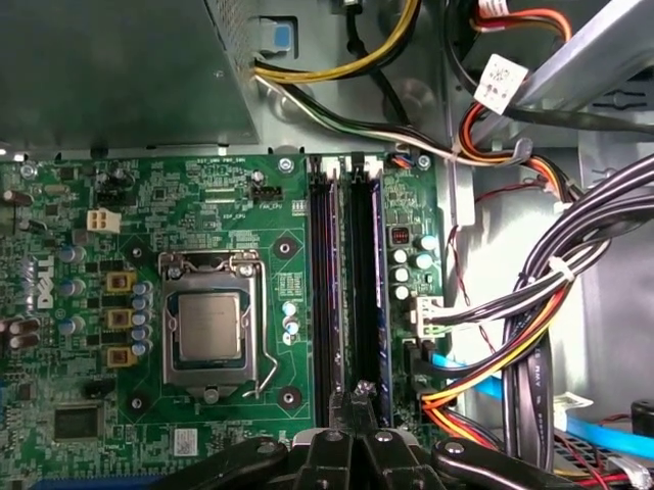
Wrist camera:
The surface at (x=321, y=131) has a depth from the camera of 0.22 m.
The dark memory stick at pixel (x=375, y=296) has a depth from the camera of 0.20 m.
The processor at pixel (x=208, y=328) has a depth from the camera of 0.20 m.
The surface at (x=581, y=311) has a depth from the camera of 0.23 m.
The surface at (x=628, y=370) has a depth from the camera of 0.23 m.
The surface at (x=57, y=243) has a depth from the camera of 0.21 m.
